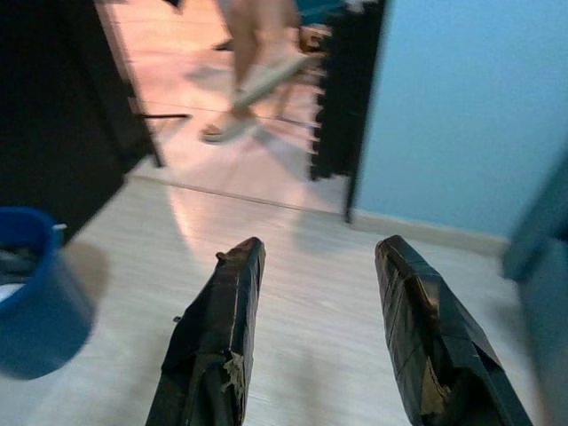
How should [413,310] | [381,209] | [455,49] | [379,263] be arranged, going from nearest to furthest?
[413,310], [379,263], [455,49], [381,209]

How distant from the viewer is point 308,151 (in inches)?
51.21

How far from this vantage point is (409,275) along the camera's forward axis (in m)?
0.08

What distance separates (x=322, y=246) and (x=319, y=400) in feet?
1.30

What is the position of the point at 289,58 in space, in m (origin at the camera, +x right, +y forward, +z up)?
(0.012, 1.115, 0.467)

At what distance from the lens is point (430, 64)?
0.70 meters

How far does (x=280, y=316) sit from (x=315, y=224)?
30.6cm

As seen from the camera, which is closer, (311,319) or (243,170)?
(311,319)

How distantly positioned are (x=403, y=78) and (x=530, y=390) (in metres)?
0.69

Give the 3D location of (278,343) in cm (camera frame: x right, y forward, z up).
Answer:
(-1.7, 79.6, -30.4)

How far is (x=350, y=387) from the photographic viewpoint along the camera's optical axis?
725 millimetres

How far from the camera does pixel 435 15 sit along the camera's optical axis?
64.3 centimetres

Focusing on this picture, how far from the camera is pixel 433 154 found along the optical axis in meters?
0.82

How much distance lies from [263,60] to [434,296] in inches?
44.43

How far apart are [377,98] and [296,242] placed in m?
0.43

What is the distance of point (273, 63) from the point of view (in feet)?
3.63

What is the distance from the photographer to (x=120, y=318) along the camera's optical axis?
864mm

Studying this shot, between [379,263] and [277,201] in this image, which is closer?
[379,263]

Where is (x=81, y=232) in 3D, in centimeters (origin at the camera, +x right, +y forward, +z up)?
(-60.3, 104.7, -7.4)

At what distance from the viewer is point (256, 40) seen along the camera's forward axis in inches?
44.44

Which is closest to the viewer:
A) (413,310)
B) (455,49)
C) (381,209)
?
(413,310)

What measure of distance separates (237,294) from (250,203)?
105.3cm

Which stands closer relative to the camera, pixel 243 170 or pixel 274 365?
pixel 274 365
